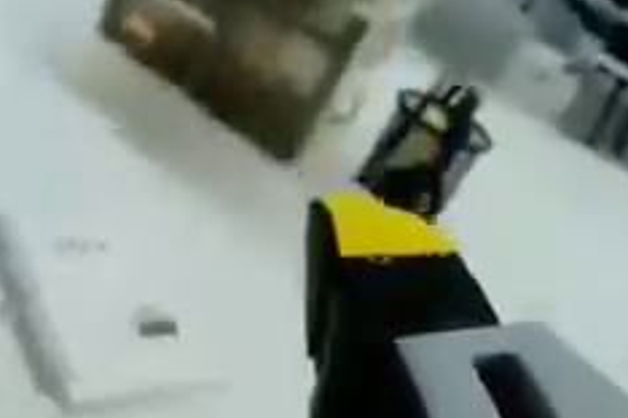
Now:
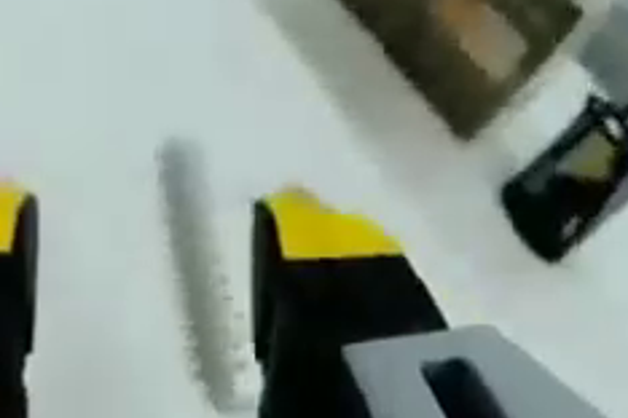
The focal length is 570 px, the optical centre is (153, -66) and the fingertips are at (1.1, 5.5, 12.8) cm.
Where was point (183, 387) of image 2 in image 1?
[31, 398]
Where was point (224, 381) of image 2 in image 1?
[61, 391]
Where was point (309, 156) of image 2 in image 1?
[133, 207]
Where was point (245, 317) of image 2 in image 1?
[69, 338]
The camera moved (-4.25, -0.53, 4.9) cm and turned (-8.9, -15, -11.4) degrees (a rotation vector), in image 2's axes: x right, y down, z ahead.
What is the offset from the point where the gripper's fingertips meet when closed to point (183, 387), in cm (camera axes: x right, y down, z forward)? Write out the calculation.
Same point in image 1: (31, 398)
Lens distortion: too large to triangulate
Depth ≈ 14.1 cm
Right of the camera ≈ 1.0 cm
Down from the camera ≈ 14.7 cm
From the fingertips = (right, down, depth) - fingertips = (1.0, 14.7, 14.1) - (1.1, 5.5, 12.8) = (-0.1, 9.2, 1.3) cm
If I closed now, would that point be between the fingertips? no
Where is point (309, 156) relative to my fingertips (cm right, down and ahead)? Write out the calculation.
Same point in image 1: (133, 207)
Lens distortion: too large to triangulate
Depth ≈ 27.5 cm
Right of the camera ≈ 8.2 cm
Down from the camera ≈ 11.7 cm
From the fingertips = (right, down, depth) - fingertips = (8.2, 11.7, 27.5) - (1.1, 5.5, 12.8) = (7.1, 6.2, 14.7) cm
If I closed now, would that point be between the fingertips? no
